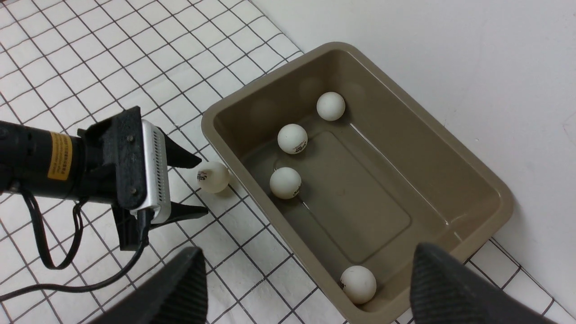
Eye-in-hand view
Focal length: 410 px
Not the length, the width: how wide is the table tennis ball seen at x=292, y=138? 4.1 centimetres
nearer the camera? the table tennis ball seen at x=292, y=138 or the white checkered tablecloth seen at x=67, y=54 the table tennis ball
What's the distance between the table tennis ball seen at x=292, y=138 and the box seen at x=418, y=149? 16.0 centimetres
